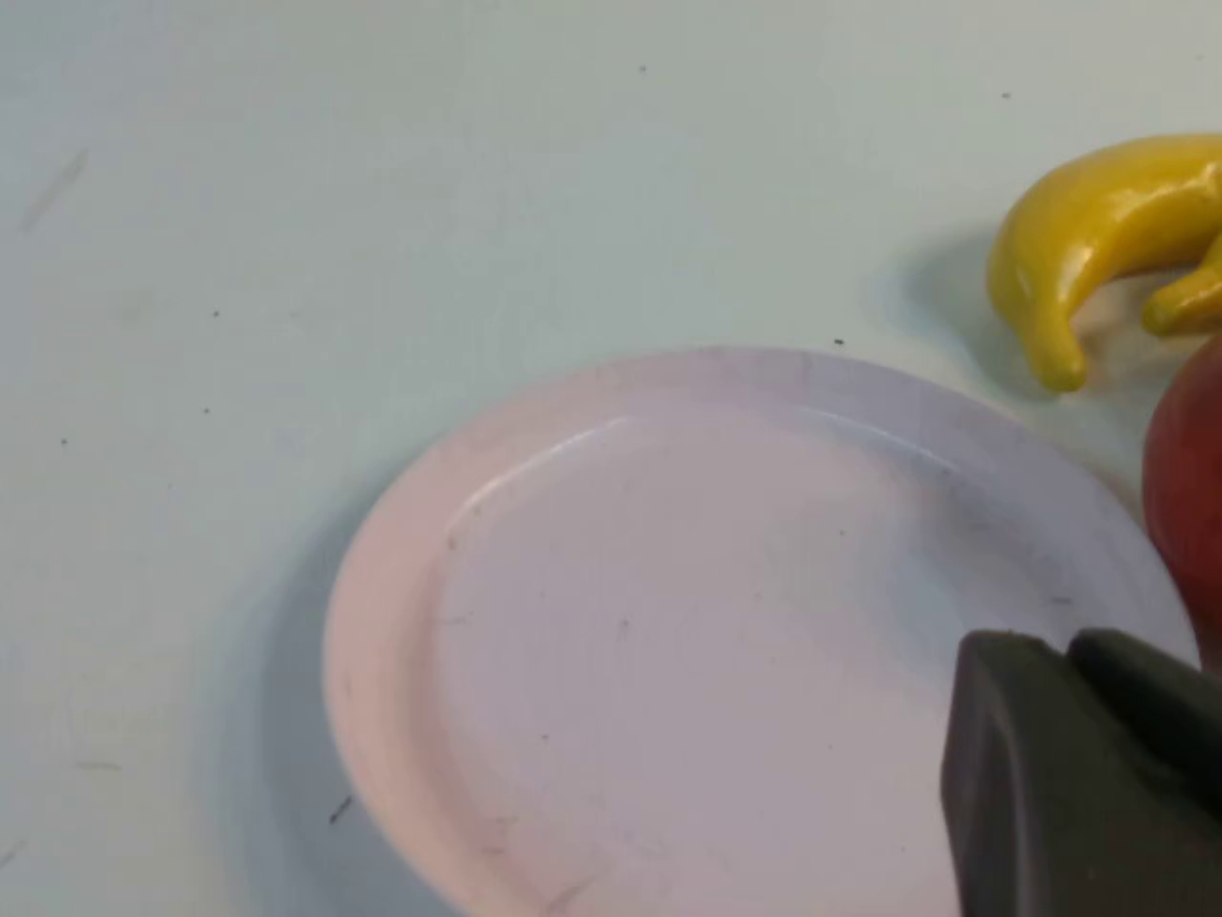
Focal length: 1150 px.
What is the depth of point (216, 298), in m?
0.385
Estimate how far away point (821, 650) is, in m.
0.265
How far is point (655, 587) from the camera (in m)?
0.281
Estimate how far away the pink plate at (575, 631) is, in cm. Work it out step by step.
True size ≈ 19.0 cm
Opposite edges: (327, 632), (1188, 632)
Apparent size = 1188 − 327 = 861 px
Distance = focal length × true size / apparent size = 1150 × 19.0 / 861 = 25.4 cm
